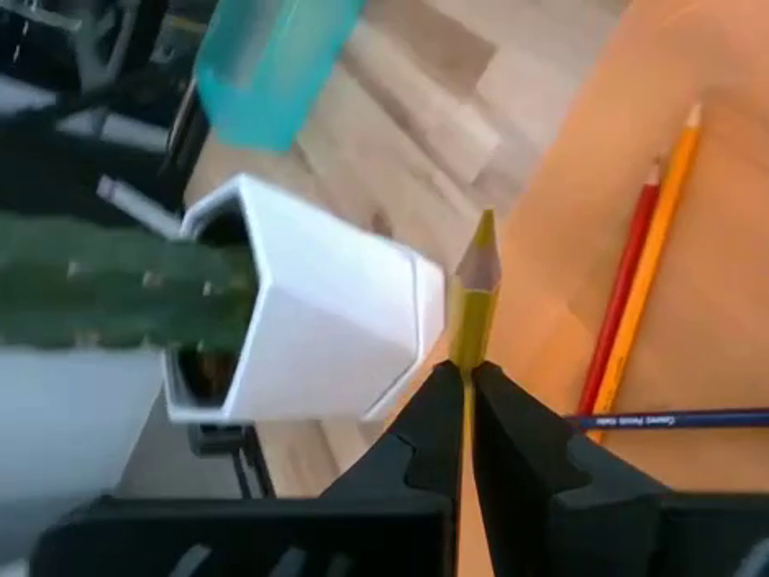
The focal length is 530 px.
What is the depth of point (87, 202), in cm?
77.6
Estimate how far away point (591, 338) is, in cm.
26.8
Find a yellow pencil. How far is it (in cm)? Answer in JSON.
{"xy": [681, 161], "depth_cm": 24.2}
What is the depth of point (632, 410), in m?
0.25
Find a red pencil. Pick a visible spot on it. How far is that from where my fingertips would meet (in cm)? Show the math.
Where the fingertips would meet: pixel (473, 385), depth ≈ 10.9 cm
Red pencil: pixel (651, 187), depth ≈ 25.1 cm
Ahead = object depth − fingertip depth = 25.1 − 10.9 = 14.2 cm
Right of the fingertips ≈ 9.9 cm
Down from the fingertips ≈ -6.9 cm
Straight-line distance = √(ahead² + right² + down²) = √(14.2² + 9.9² + (-6.9)²) = 18.6 cm
